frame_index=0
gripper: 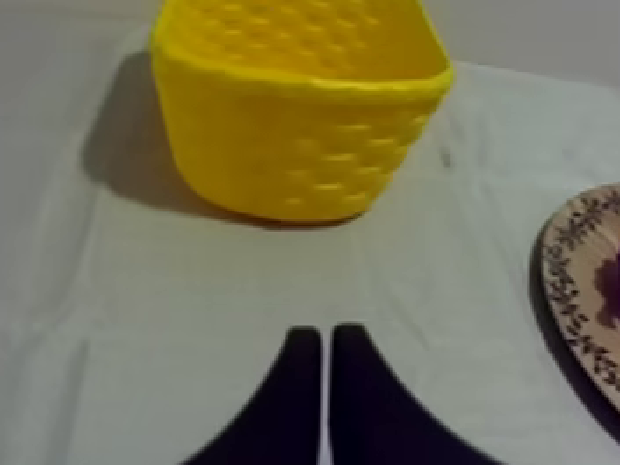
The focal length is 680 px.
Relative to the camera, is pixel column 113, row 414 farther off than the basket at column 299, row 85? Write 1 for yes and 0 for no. 0
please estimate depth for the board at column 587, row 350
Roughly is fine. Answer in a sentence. Along the camera's viewing axis, the board at column 587, row 350 is 390 millimetres out.
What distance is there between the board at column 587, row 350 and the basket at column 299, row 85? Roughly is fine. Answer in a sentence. A straight line from the board at column 587, row 350 to the basket at column 299, row 85 would be 236 millimetres long.
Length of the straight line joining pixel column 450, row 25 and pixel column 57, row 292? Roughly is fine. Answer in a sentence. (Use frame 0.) Taking depth into account, pixel column 450, row 25 and pixel column 57, row 292 are 499 millimetres apart.
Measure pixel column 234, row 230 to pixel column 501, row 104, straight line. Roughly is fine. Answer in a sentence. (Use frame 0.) The distance from pixel column 234, row 230 to pixel column 501, row 104 is 340 millimetres.
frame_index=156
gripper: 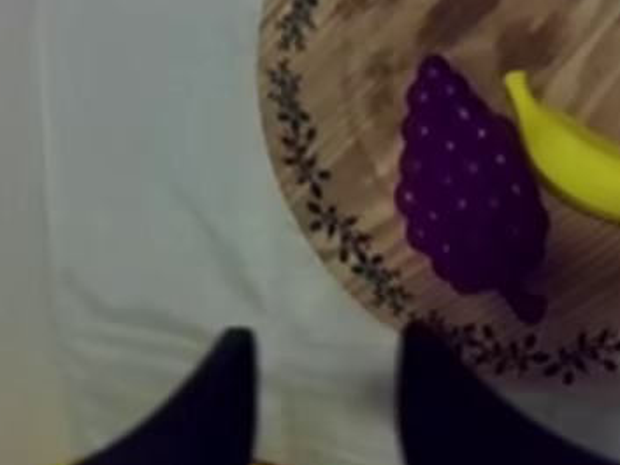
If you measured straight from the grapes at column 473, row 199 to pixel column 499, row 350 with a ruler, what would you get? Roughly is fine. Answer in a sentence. The actual distance between the grapes at column 473, row 199 and pixel column 499, row 350 is close to 97 millimetres.
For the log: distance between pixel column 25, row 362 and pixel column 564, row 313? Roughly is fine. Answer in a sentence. Measured point to point, pixel column 25, row 362 and pixel column 564, row 313 are 416 millimetres apart.
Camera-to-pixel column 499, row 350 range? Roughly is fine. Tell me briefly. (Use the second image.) Pixel column 499, row 350 is at a depth of 355 millimetres.
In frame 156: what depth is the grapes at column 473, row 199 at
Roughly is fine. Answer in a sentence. The grapes at column 473, row 199 have a depth from the camera of 305 millimetres.
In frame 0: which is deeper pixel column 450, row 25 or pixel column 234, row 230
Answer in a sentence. Between pixel column 450, row 25 and pixel column 234, row 230, the one lying at greater depth is pixel column 450, row 25.
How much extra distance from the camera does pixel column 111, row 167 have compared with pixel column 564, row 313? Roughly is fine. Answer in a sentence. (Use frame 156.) The depth gap between pixel column 564, row 313 and the farther pixel column 111, row 167 is 142 millimetres.
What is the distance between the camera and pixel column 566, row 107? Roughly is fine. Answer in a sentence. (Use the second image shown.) In camera coordinates, pixel column 566, row 107 has a depth of 322 millimetres.
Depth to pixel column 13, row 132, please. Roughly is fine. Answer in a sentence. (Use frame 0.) Measured from the camera, pixel column 13, row 132 is 479 millimetres away.
